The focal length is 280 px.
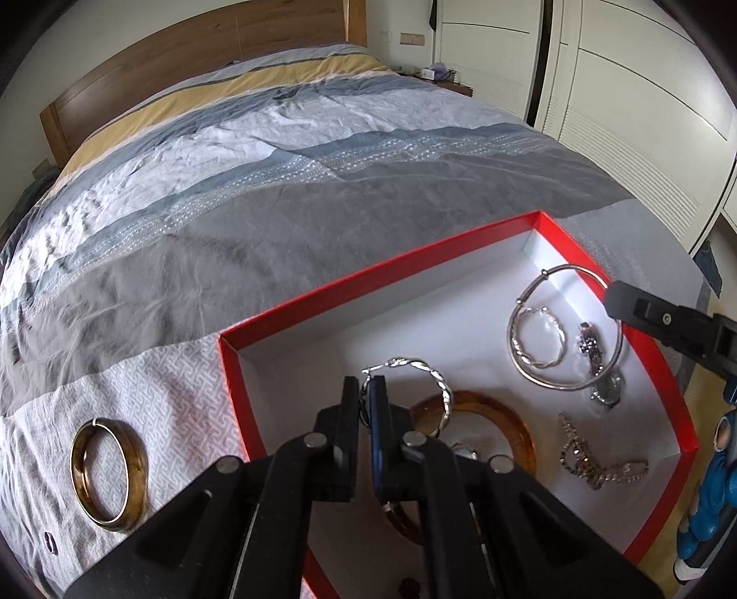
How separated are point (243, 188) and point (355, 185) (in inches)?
4.78

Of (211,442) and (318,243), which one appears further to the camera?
(318,243)

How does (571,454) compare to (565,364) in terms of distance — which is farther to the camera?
(565,364)

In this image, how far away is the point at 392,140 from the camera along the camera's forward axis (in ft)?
1.055

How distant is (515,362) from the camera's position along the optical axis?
0.137 metres

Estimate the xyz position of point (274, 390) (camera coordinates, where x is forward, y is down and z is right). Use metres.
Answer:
(0.131, 0.040, -0.044)

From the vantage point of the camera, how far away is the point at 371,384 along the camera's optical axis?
0.359 feet

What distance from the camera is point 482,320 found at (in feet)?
0.503

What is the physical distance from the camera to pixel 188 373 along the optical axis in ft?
0.452

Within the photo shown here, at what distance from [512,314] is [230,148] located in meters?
0.439

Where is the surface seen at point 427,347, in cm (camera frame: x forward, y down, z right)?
(14.5, 2.0, 3.3)

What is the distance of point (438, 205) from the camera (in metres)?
0.219

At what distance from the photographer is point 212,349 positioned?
0.486 feet

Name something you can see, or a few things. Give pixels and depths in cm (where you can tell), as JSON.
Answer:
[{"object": "twisted silver hoop", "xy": [434, 372]}, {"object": "small ring", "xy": [49, 541]}, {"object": "chain bracelet", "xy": [593, 465]}, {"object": "large plain silver bangle", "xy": [529, 369]}, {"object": "watch", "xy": [593, 363], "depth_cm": 12.8}, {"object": "wooden headboard", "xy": [184, 60]}]

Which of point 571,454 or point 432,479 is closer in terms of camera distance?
point 432,479

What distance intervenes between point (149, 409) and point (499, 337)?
0.209 metres

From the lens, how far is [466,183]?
24.2cm

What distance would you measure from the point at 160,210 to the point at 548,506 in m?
0.397
